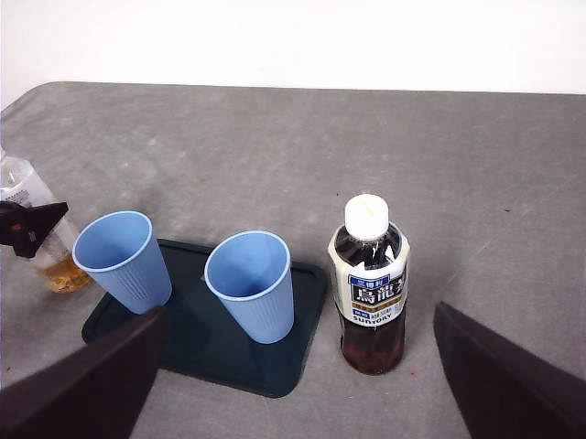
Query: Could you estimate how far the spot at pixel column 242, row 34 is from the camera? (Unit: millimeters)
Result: 769 mm
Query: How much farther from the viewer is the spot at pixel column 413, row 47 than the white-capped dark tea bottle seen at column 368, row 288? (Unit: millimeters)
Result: 401 mm
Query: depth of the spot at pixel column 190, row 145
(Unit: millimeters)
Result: 723 mm
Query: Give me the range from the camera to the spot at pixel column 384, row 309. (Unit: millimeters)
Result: 327 mm
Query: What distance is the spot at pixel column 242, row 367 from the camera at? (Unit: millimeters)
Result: 432 mm
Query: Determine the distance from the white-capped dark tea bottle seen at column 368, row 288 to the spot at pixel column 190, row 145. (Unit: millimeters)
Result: 516 mm
